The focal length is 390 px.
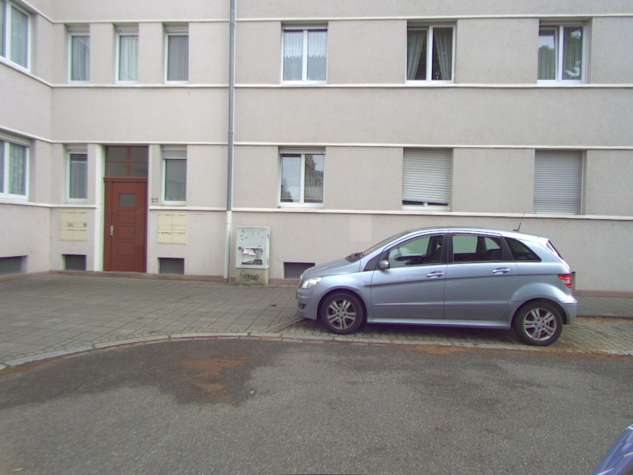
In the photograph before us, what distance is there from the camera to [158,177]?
33.3ft

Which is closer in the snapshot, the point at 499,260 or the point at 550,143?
the point at 499,260

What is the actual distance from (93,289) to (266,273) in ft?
12.1

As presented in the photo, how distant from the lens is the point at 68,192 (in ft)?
34.9

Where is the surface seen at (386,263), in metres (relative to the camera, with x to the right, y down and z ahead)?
(1.00, 0.36, 5.58)

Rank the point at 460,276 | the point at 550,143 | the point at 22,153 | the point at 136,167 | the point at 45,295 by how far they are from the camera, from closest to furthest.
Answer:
1. the point at 460,276
2. the point at 45,295
3. the point at 550,143
4. the point at 22,153
5. the point at 136,167

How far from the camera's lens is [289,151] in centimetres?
996

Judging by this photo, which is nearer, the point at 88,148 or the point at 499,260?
the point at 499,260

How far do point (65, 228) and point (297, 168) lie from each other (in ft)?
20.5

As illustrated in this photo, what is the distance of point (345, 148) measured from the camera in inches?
380

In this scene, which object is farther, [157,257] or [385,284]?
[157,257]

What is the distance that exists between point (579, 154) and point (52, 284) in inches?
491

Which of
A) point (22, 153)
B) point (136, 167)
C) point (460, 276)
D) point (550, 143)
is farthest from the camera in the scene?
point (136, 167)

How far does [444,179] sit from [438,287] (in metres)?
4.71

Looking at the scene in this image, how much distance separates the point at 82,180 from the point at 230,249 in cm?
454

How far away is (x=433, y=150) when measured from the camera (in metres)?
9.58

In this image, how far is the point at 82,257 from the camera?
1056 cm

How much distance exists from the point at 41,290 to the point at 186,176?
12.8ft

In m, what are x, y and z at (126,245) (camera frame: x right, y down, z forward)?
(-5.01, 0.20, 10.46)

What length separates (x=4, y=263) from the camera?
931 centimetres

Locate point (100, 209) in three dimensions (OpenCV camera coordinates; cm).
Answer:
(-566, -70, 1042)

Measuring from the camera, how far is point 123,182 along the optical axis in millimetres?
10397

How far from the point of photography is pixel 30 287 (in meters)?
8.41
